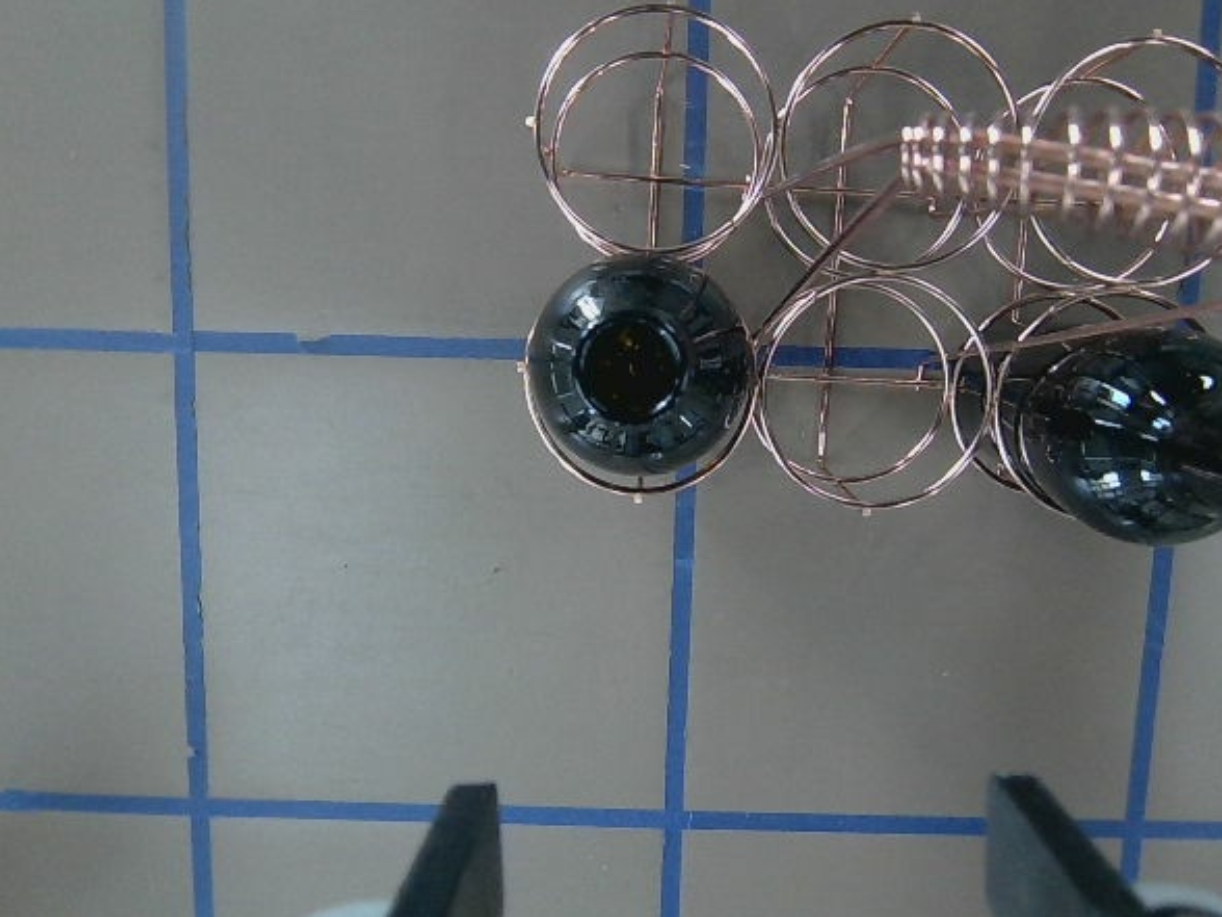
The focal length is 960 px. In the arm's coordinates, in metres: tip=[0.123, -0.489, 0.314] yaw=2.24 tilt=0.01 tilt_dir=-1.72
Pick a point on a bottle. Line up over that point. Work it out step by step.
Bottle: at (636, 356)
Going straight down, the gripper lands at: (700, 525)
Offset right in the picture ≈ -0.019 m
Offset up in the picture ≈ 0.078 m
Picture right, in the arm's axes = (cos(yaw), sin(yaw)) = (cos(2.24), sin(2.24)) = (-0.620, 0.784)
Picture up, in the arm's axes = (-sin(yaw), cos(yaw)) = (-0.784, -0.620)
Move = offset right * picture right + offset up * picture up = -0.019 * (-0.620, 0.784) + 0.078 * (-0.784, -0.620) = (-0.049, -0.063) m
Target = tip + move = (0.123, -0.489) + (-0.049, -0.063) = (0.074, -0.552) m
Distance to move = sqrt((-0.049)^2 + (-0.063)^2) = 0.080 m
Lined up to begin with (within 0.02 m)? 0.080 >= 0.02, so no
